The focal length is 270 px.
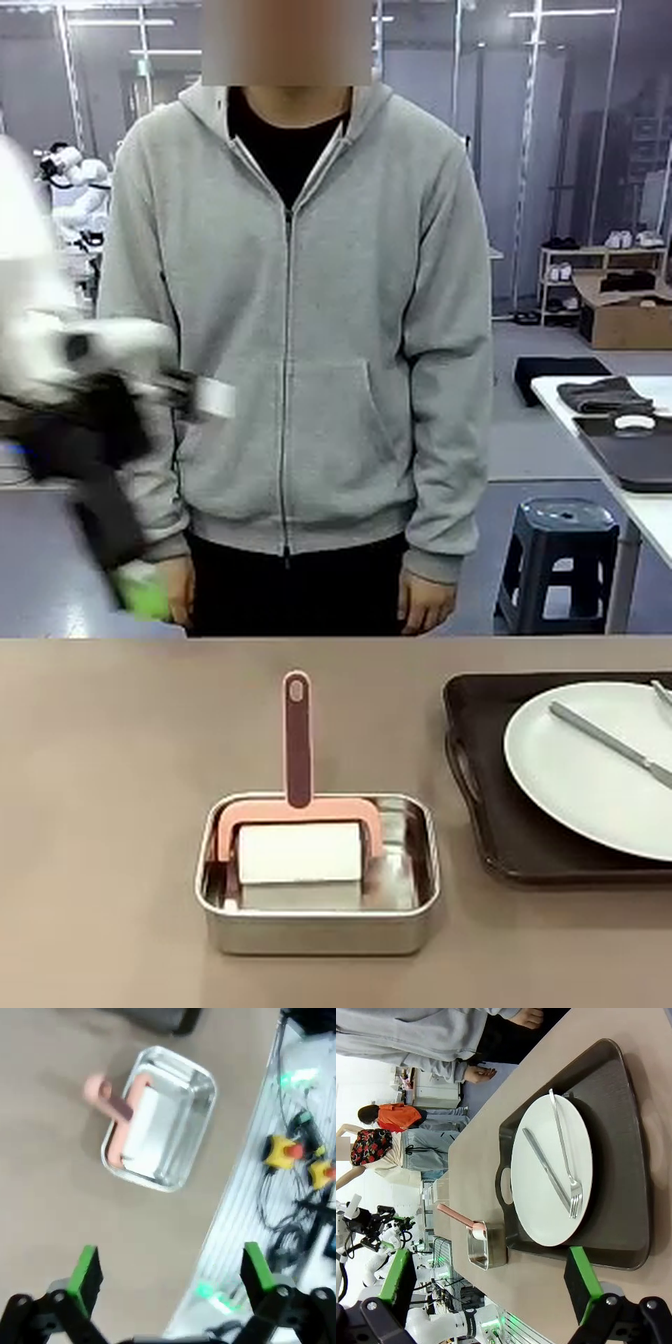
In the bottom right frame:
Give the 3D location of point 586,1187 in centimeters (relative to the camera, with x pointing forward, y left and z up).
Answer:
(37.1, -11.4, -1.5)

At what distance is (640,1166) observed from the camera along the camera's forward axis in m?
0.302

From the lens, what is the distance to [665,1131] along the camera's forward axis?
0.269 metres

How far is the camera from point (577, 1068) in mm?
379

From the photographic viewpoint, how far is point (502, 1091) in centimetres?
70.5

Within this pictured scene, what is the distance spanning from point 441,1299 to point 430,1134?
4.899 ft

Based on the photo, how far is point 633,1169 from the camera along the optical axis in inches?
12.34

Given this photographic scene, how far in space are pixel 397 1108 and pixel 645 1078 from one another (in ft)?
12.551

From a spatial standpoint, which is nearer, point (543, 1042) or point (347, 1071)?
point (543, 1042)

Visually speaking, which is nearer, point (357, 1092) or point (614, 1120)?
point (614, 1120)

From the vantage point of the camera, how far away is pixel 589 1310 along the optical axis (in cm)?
9.3

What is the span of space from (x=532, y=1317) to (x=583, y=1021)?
22.98 inches

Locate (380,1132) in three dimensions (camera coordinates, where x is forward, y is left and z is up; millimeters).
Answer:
(1814, 877, 315)

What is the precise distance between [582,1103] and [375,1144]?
5.640ft

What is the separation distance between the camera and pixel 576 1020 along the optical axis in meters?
0.405

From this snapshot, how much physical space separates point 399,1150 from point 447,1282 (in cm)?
109.1

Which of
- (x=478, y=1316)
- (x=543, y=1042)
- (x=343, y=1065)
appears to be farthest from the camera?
(x=343, y=1065)

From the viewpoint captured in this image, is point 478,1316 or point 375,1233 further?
point 478,1316

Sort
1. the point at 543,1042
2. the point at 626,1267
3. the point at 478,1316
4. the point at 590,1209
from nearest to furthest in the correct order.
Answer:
1. the point at 626,1267
2. the point at 590,1209
3. the point at 543,1042
4. the point at 478,1316

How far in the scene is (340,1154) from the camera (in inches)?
67.74

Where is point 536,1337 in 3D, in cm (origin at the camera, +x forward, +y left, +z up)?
(79.5, -11.2, -52.9)

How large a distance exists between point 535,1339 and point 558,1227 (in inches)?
23.27

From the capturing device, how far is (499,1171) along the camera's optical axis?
25.74 inches
